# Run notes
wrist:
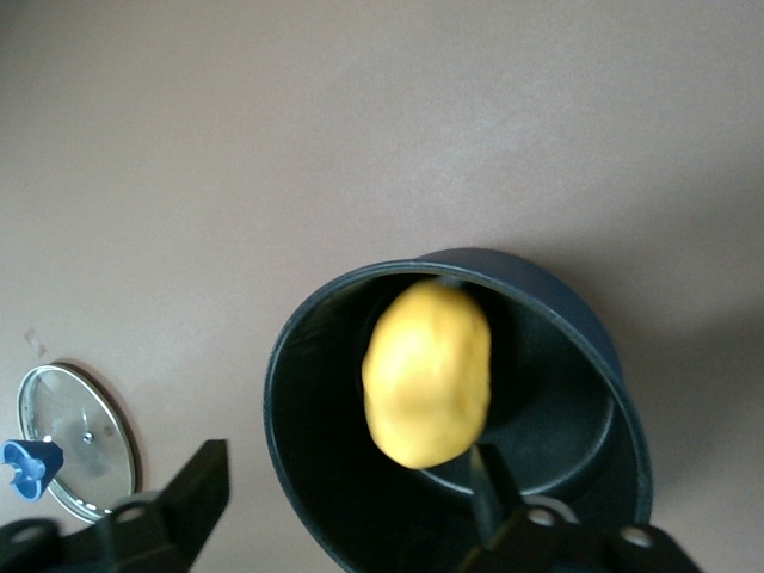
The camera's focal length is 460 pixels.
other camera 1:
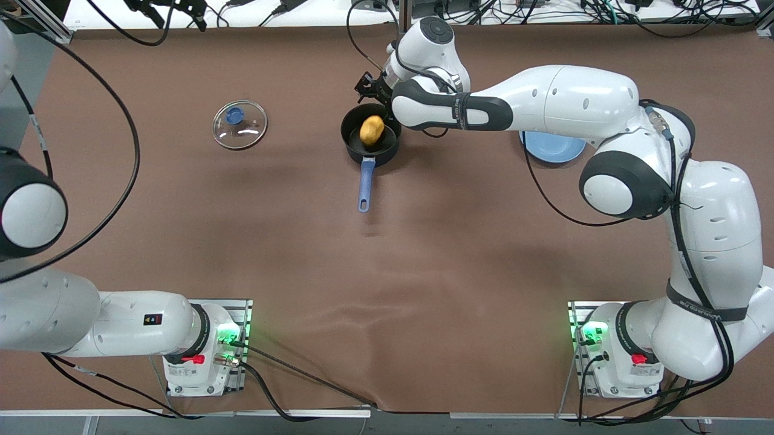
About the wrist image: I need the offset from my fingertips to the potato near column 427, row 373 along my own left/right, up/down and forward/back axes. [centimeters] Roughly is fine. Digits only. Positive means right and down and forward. 3, -2, 4
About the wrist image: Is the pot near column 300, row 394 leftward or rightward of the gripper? left
